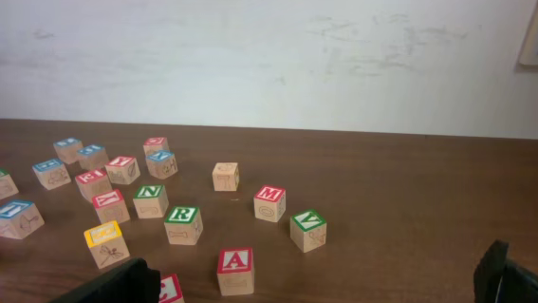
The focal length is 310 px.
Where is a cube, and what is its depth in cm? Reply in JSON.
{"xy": [22, 220], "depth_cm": 34.6}
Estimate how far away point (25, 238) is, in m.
0.349
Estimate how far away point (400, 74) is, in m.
0.558
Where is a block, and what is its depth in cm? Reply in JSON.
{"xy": [234, 268], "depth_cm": 27.5}
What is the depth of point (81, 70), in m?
0.606
